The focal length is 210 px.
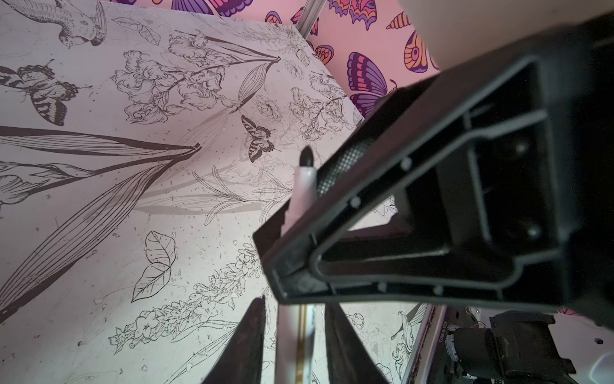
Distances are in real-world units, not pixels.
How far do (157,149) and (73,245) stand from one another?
129 millimetres

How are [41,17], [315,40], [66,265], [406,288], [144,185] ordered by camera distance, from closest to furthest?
[406,288] → [66,265] → [144,185] → [41,17] → [315,40]

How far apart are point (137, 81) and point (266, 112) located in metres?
0.20

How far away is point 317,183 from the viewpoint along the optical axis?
80 millimetres

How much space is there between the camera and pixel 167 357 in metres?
0.20

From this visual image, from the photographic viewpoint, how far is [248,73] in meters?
0.44

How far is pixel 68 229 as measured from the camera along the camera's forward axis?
0.21 m

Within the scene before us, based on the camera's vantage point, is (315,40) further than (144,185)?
Yes

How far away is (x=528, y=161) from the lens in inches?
2.02

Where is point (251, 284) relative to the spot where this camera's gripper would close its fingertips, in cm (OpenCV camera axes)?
(-5.2, 6.1, 17.3)

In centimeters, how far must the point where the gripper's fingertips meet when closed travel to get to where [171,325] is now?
18.6

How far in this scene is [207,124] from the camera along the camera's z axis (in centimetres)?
33.9

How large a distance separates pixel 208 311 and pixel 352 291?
223 millimetres

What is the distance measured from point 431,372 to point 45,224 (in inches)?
20.58

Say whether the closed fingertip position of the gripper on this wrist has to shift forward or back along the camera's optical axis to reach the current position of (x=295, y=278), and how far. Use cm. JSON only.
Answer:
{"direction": "back", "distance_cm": 3.1}

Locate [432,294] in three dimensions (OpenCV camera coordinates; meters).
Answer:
(0.040, 0.029, 0.063)

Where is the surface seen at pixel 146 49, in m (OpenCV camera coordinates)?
(-0.235, -0.205, 0.344)

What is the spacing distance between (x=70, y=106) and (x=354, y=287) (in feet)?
1.18

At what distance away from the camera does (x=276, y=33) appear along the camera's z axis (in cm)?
57.2

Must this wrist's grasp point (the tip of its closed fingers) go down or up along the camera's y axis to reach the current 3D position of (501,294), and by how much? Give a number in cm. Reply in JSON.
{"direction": "up", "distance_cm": 2.3}

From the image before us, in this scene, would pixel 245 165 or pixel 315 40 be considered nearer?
pixel 245 165

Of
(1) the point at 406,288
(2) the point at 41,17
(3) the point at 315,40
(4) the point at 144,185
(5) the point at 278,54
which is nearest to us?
(1) the point at 406,288

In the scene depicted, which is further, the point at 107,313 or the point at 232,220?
the point at 232,220

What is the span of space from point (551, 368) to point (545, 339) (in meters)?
0.03

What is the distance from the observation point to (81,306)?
189 millimetres

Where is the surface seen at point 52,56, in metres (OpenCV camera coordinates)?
(-0.302, -0.153, 0.269)

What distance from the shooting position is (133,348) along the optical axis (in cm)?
19.4
